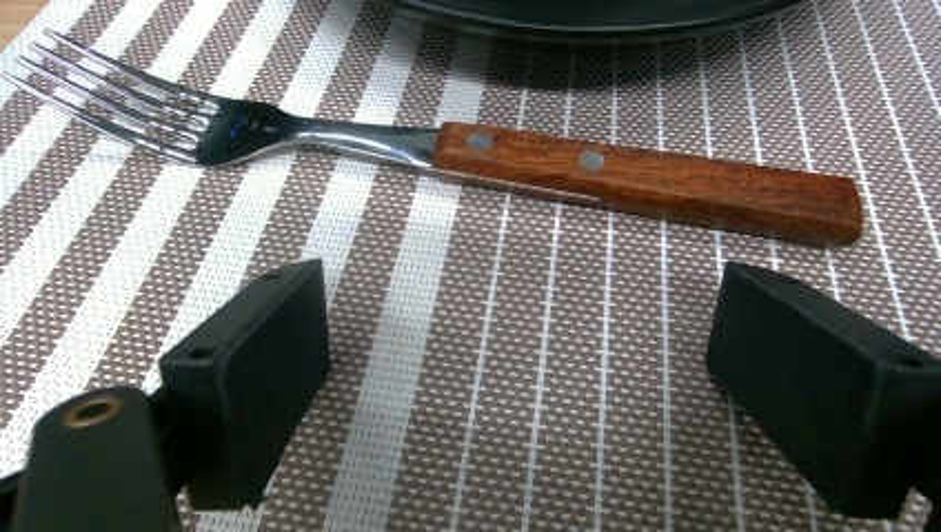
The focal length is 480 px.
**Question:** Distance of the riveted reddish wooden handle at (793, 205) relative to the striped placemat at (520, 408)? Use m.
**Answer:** ~0.076 metres

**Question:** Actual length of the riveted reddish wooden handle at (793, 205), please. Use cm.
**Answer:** ~9.6 centimetres

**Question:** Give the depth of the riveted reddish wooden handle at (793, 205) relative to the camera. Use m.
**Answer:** ~0.107 metres

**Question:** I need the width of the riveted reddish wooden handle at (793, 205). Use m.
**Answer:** ~0.015 metres

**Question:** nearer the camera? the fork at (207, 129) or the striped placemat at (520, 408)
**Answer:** the striped placemat

